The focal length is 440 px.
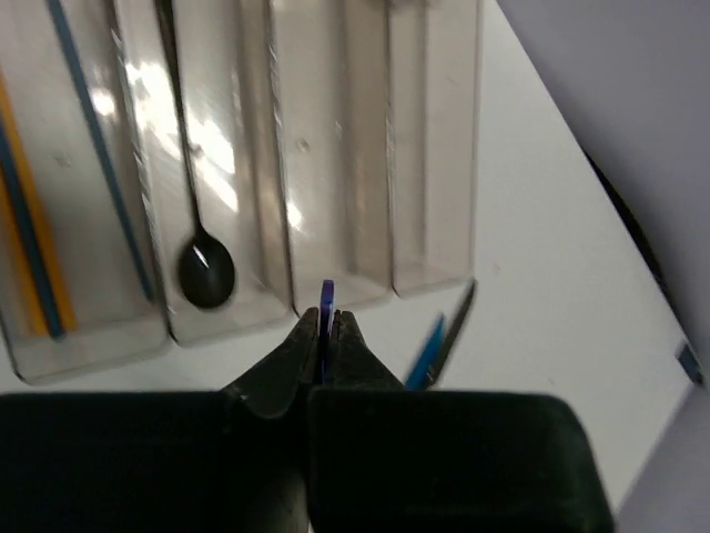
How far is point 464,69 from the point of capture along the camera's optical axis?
39.4cm

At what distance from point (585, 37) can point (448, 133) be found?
140 millimetres

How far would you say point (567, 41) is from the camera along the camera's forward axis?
0.392 m

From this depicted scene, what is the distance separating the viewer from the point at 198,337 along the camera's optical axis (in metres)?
0.330

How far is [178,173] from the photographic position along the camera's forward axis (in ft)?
0.970

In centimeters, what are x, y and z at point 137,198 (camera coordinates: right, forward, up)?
(-13.9, 28.7, 4.8)

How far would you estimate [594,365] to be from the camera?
2.076 ft

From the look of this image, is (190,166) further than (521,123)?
No

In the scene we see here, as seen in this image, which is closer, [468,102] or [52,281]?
[52,281]

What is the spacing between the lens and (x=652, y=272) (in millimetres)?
645

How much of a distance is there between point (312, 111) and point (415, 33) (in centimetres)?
11.5

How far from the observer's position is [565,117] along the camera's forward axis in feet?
1.553

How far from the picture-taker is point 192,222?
308 mm

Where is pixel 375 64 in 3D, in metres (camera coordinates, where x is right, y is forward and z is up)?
(0.023, 0.349, 0.166)

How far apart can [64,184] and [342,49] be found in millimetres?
217

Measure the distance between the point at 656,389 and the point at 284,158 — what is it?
0.782 metres

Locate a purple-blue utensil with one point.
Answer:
[327, 297]

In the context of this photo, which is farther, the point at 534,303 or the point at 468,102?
the point at 534,303
